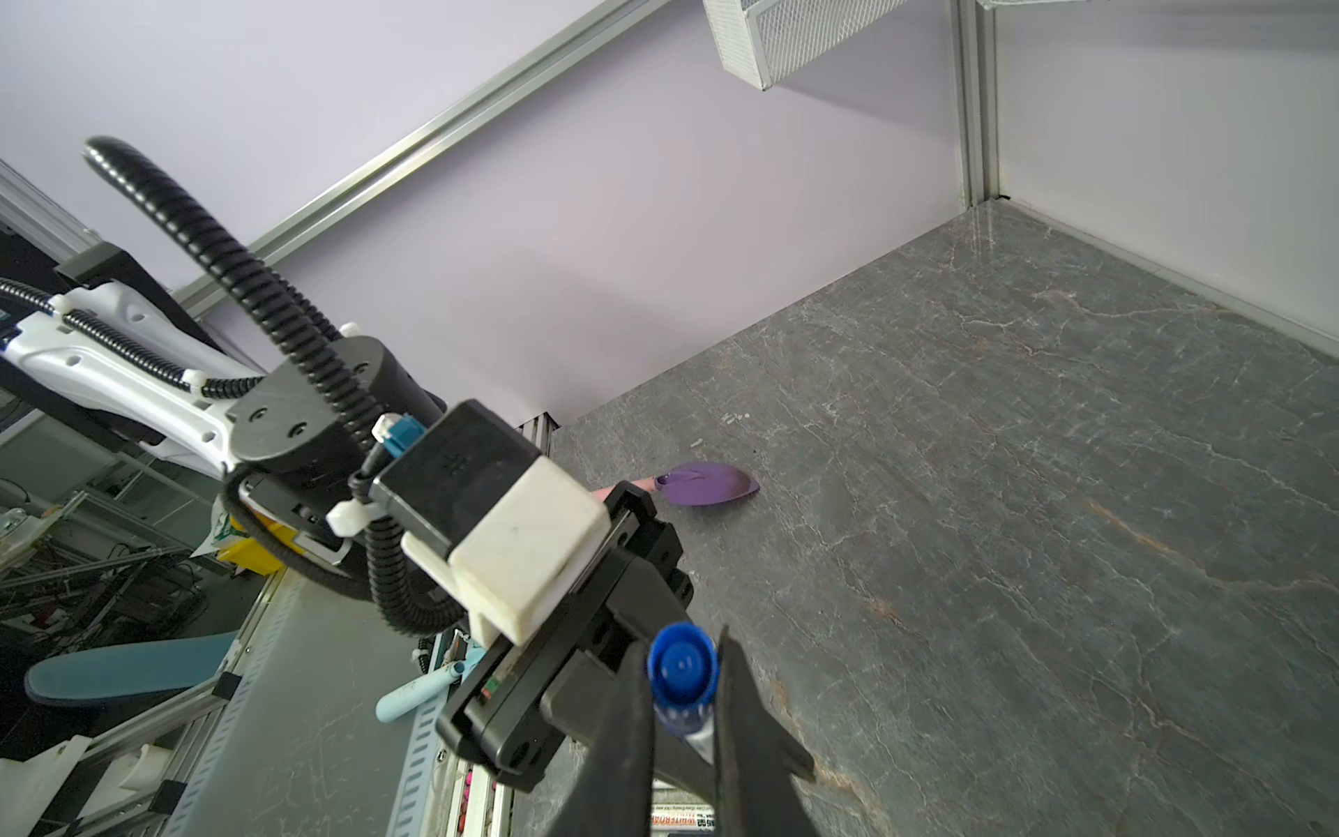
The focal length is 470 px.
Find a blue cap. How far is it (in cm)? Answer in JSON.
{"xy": [681, 660], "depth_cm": 8.0}
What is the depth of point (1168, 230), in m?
0.446
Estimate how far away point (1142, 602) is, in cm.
29.8
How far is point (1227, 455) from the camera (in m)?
0.327
